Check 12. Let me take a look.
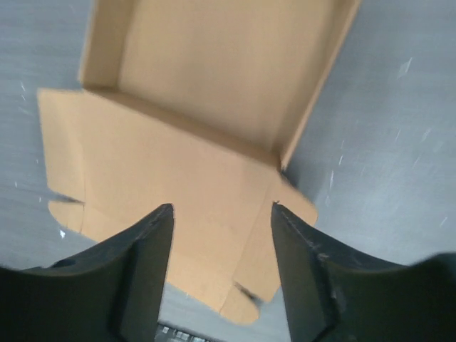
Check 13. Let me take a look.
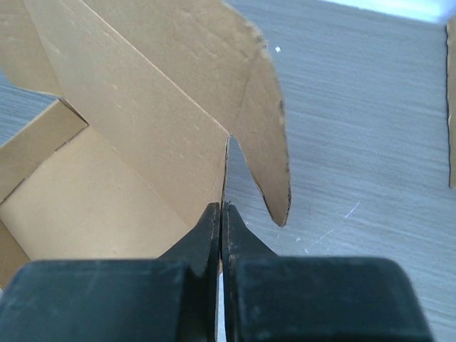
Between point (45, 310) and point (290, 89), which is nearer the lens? Point (45, 310).
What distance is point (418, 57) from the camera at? 409 mm.
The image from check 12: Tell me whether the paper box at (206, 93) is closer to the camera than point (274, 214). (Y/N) N.
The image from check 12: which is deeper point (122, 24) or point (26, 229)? Point (26, 229).
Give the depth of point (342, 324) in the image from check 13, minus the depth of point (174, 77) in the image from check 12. -335 mm.
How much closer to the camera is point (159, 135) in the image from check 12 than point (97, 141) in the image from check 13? 79 mm.
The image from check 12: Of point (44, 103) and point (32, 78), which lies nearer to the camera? Point (44, 103).
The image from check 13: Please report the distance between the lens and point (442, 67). 404 mm.
